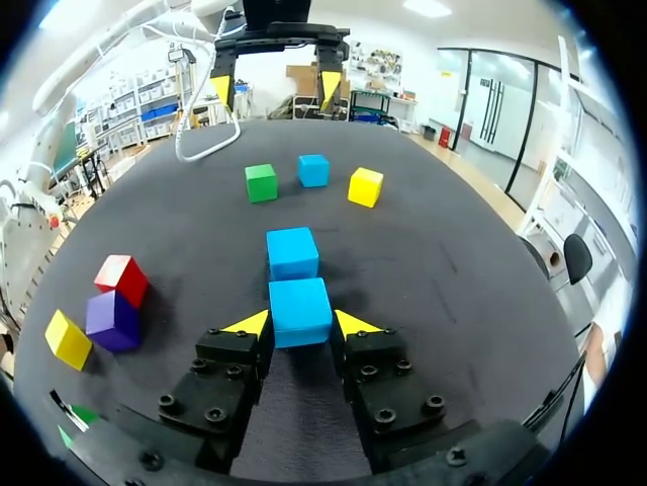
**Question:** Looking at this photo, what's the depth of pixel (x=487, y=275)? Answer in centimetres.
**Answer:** The depth is 15.4 cm.

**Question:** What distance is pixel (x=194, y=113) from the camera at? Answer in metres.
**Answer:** 2.919 m or so.

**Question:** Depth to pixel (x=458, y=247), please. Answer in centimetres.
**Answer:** 18.3 cm.

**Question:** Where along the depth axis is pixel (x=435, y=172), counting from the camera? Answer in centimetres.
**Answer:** Close to 32.8 cm.

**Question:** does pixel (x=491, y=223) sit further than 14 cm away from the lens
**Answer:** yes

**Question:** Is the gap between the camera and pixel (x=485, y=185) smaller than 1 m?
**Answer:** no

